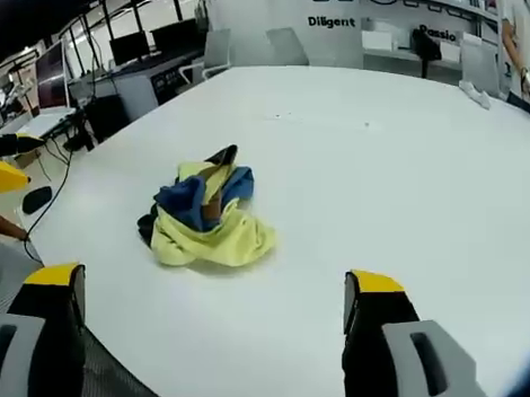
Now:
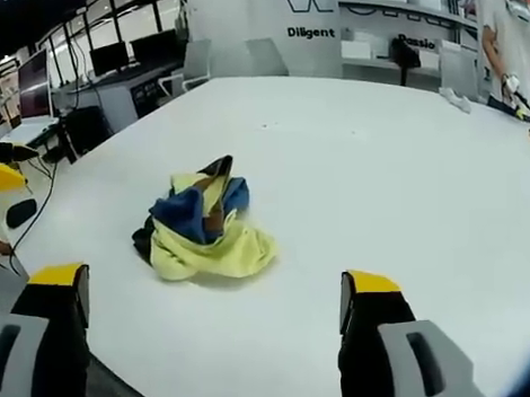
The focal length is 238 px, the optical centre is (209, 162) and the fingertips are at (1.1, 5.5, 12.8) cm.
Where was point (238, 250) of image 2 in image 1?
[234, 239]
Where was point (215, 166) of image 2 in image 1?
[221, 155]
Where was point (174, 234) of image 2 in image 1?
[174, 220]
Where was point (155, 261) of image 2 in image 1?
[155, 246]
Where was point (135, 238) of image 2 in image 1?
[140, 224]
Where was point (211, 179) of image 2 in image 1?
[216, 168]
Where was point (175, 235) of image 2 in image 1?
[175, 222]
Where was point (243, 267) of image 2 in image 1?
[238, 256]
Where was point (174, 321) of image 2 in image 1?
[168, 305]
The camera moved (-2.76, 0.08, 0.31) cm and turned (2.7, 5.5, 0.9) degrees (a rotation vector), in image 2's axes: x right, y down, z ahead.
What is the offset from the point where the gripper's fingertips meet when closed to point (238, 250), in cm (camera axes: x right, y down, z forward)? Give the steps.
In image 1: (234, 239)
Lens distortion: small
Without the rotation = (234, 239) rotated by (-2.7, -5.5, -0.9) degrees = (213, 251)
Parallax in x = 213 - 238 = -25 px
Pixels from centre = 213 - 209 = 4 px
Depth = (focal length · move right - pixels from centre · move ahead) / parallax = (238 · (-2.76) - 4 · 0.31) / (-25) = (-656.88 - 1.24) / (-25) = -658.12 / (-25) = 26.3 cm
Right of the camera ≈ 3.4 cm
Down from the camera ≈ 10.3 cm
Offset = (right, down, depth) - fingertips = (3.4, 10.3, 26.3) - (1.1, 5.5, 12.8) = (2.3, 4.8, 13.5) cm
Between the fingers? no
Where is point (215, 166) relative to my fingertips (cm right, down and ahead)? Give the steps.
In image 1: (221, 155)
Lens distortion: small
Without the rotation = (221, 155) rotated by (-2.7, -5.5, -0.9) degrees = (198, 166)
Parallax in x = 198 - 215 = -17 px
Pixels from centre = 198 - 209 = -11 px
Depth = (focal length · move right - pixels from centre · move ahead) / parallax = (238 · (-2.76) - (-11) · 0.31) / (-17) = (-656.88 - (-3.41)) / (-17) = -653.47 / (-17) = 38.4 cm
Right of the camera = (x - centre x) · depth / focal length = (215 - 209) · 38.4 / 238 = 1.0 cm
Down from the camera = (y - centre y) · depth / focal length = (166 - 162) · 38.4 / 238 = 0.6 cm
Offset = (right, down, depth) - fingertips = (1.0, 0.6, 38.4) - (1.1, 5.5, 12.8) = (-0.1, -4.9, 25.6) cm
Between the fingers? no
